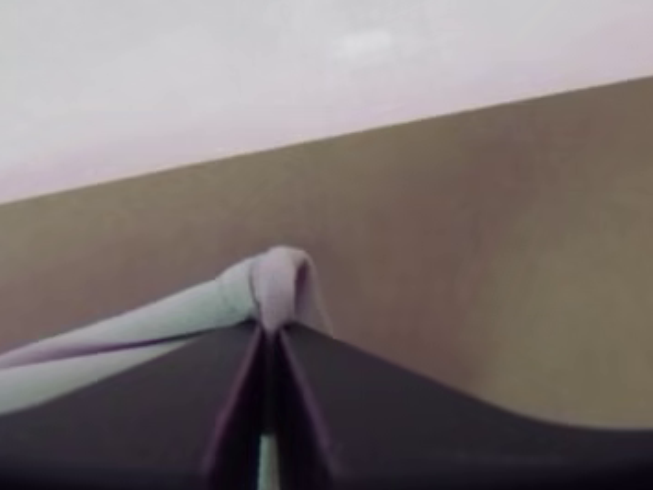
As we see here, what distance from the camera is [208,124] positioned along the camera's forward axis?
22.6 cm

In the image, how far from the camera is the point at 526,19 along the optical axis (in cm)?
21.5

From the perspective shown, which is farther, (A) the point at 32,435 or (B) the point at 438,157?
(B) the point at 438,157

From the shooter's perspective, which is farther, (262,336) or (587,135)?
(587,135)

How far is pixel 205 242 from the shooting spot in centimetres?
19.5

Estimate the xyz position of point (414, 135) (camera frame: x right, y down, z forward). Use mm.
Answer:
(28, -34, 196)

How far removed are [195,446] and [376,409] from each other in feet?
0.07

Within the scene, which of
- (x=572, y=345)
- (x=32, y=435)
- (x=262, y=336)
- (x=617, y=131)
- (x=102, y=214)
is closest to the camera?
(x=32, y=435)

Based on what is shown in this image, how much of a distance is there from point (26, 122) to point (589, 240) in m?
0.21

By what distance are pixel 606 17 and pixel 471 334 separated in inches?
5.43

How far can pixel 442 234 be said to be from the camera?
0.18 metres

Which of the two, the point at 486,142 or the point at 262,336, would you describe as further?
the point at 486,142

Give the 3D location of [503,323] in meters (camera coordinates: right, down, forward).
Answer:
(0.049, 0.022, 0.169)

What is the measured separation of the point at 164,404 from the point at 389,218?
0.13m

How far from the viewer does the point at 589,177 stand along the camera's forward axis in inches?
7.09

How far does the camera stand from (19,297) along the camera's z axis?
198mm

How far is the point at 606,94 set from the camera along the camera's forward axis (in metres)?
0.19

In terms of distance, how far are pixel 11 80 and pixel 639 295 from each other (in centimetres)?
22.2

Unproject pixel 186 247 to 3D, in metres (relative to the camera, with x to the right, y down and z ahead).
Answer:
(-0.043, 0.001, 0.195)

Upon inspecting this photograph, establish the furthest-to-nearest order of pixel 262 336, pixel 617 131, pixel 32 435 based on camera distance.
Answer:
pixel 617 131 > pixel 262 336 > pixel 32 435

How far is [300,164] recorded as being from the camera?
0.20 m

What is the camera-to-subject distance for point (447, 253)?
18.0 cm

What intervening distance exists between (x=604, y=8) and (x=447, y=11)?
0.215 feet
